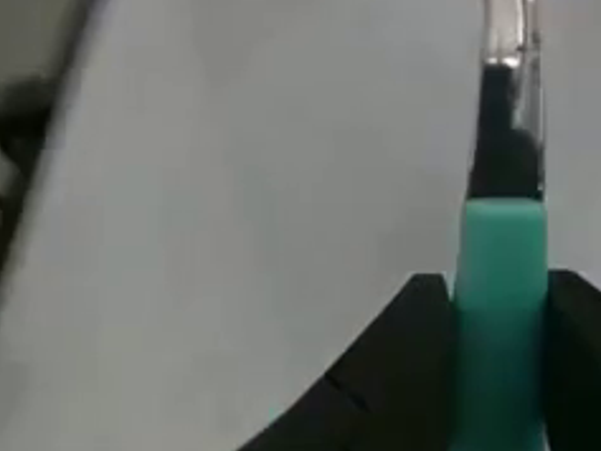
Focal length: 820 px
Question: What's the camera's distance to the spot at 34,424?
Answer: about 0.315 m

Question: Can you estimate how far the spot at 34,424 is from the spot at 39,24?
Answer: about 1.768 m

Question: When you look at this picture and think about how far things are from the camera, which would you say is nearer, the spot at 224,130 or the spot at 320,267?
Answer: the spot at 320,267

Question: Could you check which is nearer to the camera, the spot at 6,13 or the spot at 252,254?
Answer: the spot at 252,254

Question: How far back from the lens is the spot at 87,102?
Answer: about 0.413 m

